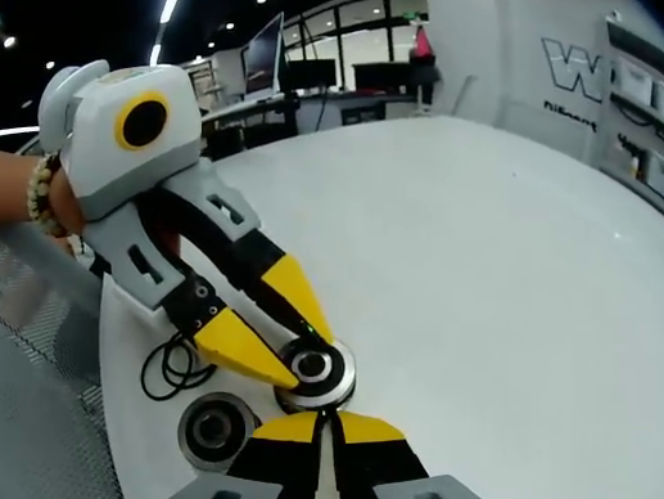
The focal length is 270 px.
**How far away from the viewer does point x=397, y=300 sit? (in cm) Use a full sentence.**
The z-distance from the camera to point x=397, y=300 is 17.7 centimetres.

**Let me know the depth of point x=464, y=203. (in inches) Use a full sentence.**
Point x=464, y=203 sits 11.4 inches from the camera.

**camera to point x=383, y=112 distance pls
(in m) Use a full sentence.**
In this image, the depth of point x=383, y=112 is roughly 2.001 metres.

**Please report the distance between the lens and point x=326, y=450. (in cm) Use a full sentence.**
The depth of point x=326, y=450 is 10.1 centimetres.

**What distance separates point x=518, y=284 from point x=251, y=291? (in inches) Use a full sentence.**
From point x=518, y=284 to point x=251, y=291 it is 7.7 inches.

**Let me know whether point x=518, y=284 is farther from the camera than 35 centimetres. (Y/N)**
N

